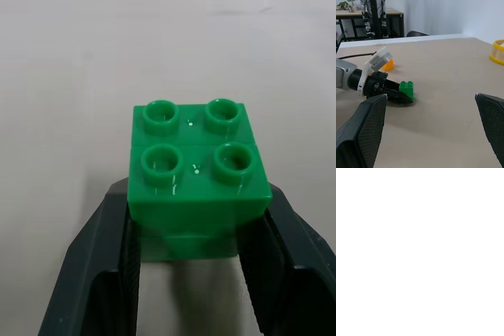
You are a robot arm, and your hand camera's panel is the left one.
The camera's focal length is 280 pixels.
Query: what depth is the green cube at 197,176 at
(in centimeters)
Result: about 6.9 centimeters
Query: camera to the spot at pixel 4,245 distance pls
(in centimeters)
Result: about 10.0 centimeters
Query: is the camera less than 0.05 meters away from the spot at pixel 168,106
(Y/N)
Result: N
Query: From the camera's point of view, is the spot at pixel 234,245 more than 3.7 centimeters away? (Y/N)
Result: Y
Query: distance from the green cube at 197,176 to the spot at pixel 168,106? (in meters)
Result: about 0.023 meters
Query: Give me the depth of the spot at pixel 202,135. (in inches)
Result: about 3.0 inches
